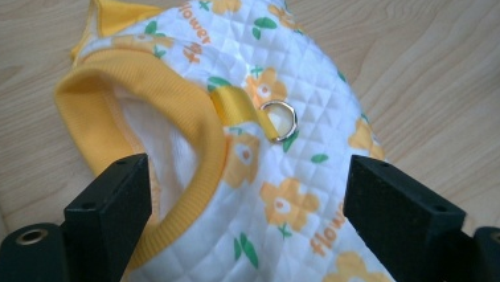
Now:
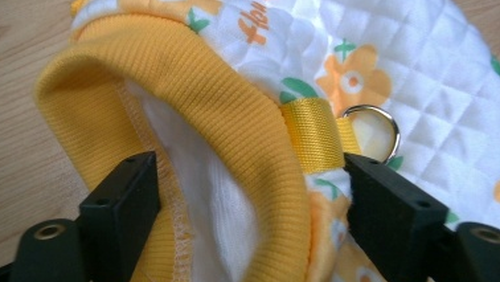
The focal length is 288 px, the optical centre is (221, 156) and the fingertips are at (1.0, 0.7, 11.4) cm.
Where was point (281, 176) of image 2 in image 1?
[208, 126]
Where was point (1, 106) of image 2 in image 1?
[18, 119]
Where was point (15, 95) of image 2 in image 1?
[28, 112]
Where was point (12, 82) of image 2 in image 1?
[26, 103]
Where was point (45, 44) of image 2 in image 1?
[49, 77]
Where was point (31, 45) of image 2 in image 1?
[38, 78]
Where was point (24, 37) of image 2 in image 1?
[33, 73]
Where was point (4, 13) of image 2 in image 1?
[18, 58]
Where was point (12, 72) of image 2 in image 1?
[25, 96]
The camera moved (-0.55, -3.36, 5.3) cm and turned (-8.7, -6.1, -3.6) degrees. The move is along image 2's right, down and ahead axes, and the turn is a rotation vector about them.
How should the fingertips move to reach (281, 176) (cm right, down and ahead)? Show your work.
Same point in image 1: (208, 126)
Lens distortion: small
Corrected for the turn = (208, 126) rotated by (8.7, 6.1, 3.6) degrees = (242, 81)
Parallax in y = 81 - 176 = -95 px
Pixels from centre = 81 - 156 = -75 px
Depth = (focal length · move down - pixels from centre · move ahead) / parallax = (288 · (-3.36) - (-75) · 5.3) / (-95) = (-967.68 - (-397.5)) / (-95) = -570.18 / (-95) = 6.0 cm
Right of the camera = (x - centre x) · depth / focal length = (281 - 221) · 6.0 / 288 = 1.2 cm
Down from the camera = (y - centre y) · depth / focal length = (176 - 156) · 6.0 / 288 = 0.4 cm
From the fingertips = (right, down, depth) - fingertips = (1.2, 0.4, 6.0) - (1.0, 0.7, 11.4) = (0.2, -0.3, -5.4) cm
Between the fingers? no
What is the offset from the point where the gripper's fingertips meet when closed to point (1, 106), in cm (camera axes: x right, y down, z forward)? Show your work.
Same point in image 1: (18, 119)
Lens distortion: small
Corrected for the turn = (18, 119) rotated by (8.7, 6.1, 3.6) degrees = (59, 66)
Parallax in x = 59 - 1 = 58 px
Pixels from centre = 59 - 221 = -162 px
Depth = (focal length · move right - pixels from centre · move ahead) / parallax = (288 · (-0.55) - (-162) · 5.3) / 58 = (-158.4 - (-858.6)) / 58 = 700.2 / 58 = 12.1 cm
Right of the camera = (x - centre x) · depth / focal length = (1 - 221) · 12.1 / 288 = -9.2 cm
Down from the camera = (y - centre y) · depth / focal length = (106 - 156) · 12.1 / 288 = -2.1 cm
From the fingertips = (right, down, depth) - fingertips = (-9.2, -2.1, 12.1) - (1.0, 0.7, 11.4) = (-10.2, -2.8, 0.7) cm
Between the fingers? no
